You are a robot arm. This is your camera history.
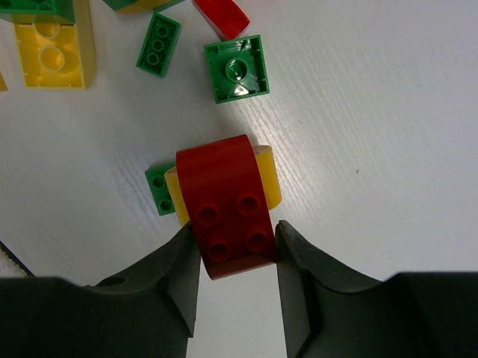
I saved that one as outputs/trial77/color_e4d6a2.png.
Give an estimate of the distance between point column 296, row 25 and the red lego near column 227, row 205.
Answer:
12.5 cm
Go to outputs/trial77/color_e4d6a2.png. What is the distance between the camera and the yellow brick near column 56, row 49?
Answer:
15.0 cm
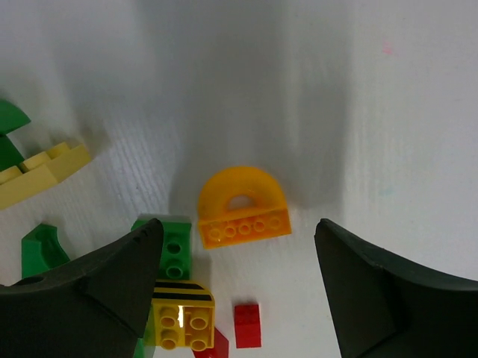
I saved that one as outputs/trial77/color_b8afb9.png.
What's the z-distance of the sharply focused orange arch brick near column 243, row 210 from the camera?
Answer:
15.7 cm
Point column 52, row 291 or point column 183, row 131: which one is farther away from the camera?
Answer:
point column 183, row 131
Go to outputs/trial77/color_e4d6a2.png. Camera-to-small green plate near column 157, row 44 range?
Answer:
16.8 cm
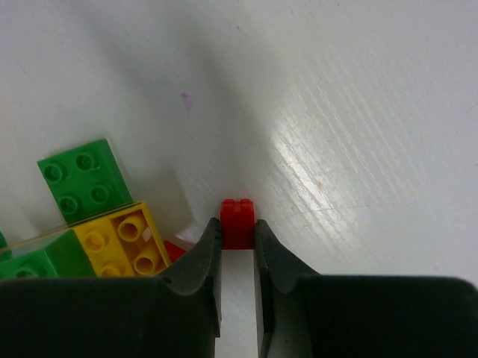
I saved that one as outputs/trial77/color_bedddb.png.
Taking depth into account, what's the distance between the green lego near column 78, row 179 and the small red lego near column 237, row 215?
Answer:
7.6 cm
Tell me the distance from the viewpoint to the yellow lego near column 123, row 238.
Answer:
11.9 cm
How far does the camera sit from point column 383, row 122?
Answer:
14.2 cm
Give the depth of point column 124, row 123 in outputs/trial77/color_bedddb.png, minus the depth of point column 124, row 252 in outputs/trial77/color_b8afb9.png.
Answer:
3.9 cm
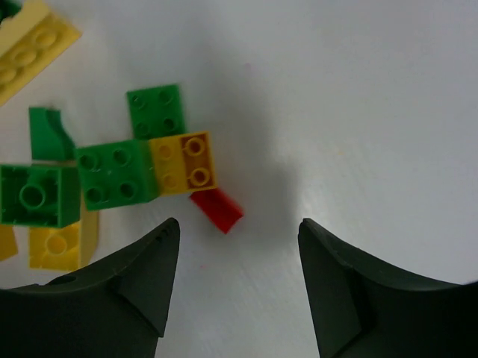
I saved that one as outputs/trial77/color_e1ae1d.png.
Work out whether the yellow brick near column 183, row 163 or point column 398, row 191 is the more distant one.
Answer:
point column 398, row 191
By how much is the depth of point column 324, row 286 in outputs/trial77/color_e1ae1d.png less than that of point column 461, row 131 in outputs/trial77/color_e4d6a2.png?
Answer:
10.2 cm
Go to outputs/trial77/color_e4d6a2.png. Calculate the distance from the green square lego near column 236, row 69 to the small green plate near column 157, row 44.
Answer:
4.8 cm
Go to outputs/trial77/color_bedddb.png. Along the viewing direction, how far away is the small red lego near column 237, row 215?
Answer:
13.7 cm
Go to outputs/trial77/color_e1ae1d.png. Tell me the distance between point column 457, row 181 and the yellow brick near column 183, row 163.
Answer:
17.2 cm
